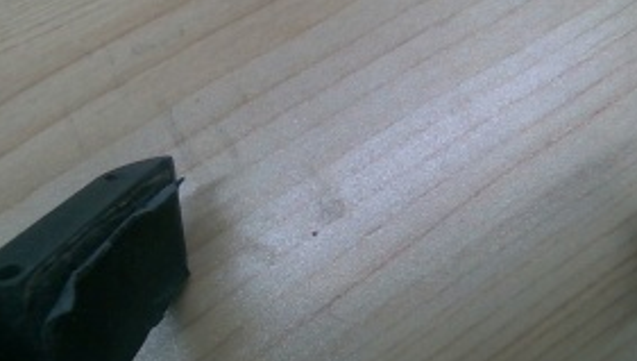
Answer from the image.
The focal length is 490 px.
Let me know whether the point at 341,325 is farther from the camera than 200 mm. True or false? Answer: False
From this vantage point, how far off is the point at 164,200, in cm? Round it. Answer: The depth is 8 cm.
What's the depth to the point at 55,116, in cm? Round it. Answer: Depth: 11 cm.
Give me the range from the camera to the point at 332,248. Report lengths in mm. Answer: Its depth is about 100 mm.
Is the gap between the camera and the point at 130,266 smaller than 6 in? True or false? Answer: True
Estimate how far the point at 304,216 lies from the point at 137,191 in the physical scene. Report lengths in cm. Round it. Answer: roughly 3 cm
